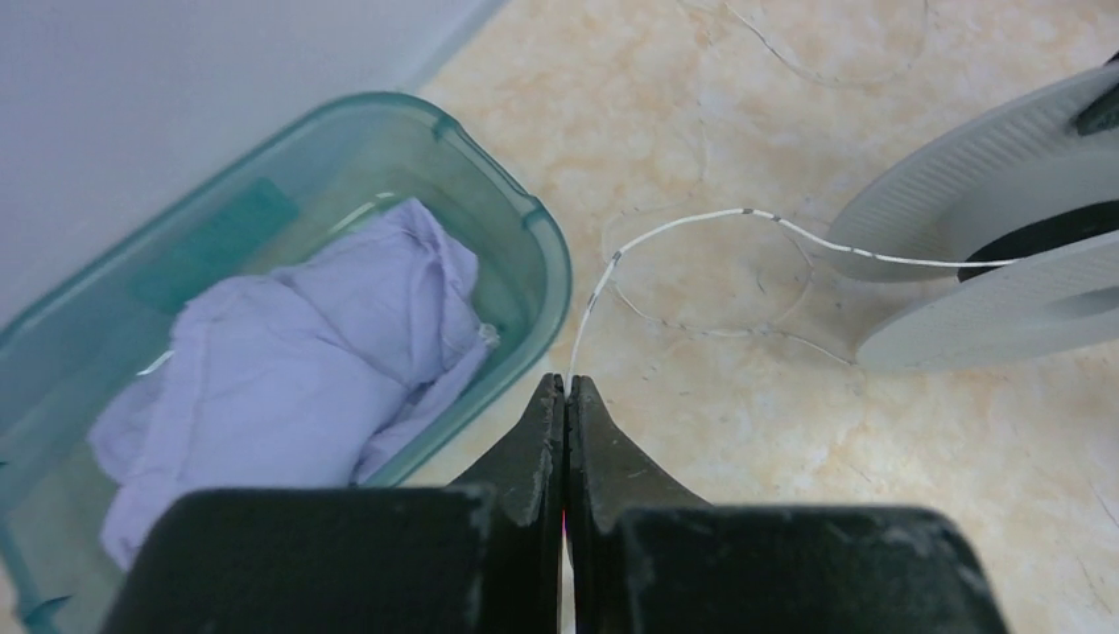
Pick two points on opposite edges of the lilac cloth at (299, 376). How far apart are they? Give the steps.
Actual span ~ 25.9 cm
Opposite edges: (100, 464), (469, 303)
Span in pixels = sqrt((469 - 100)**2 + (464 - 303)**2) = 403 px
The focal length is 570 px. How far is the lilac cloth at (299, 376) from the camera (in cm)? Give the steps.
Distance from the camera = focal length * actual span / span in pixels = 570 * 25.9 / 403 = 36.6 cm
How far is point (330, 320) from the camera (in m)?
0.345
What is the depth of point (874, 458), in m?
0.379
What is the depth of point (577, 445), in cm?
9.9
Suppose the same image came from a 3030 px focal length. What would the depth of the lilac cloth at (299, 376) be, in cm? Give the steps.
Distance from the camera = focal length * actual span / span in pixels = 3030 * 25.9 / 403 = 194.7 cm
